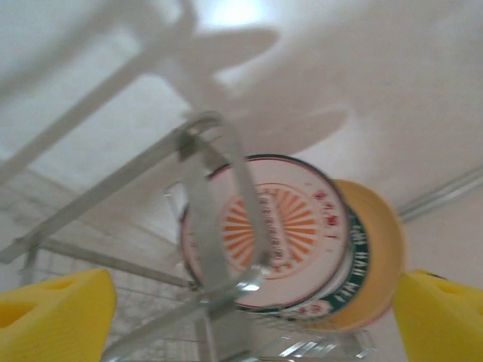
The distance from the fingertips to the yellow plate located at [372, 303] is 0.302 metres.
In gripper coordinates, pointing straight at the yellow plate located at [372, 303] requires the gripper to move down.
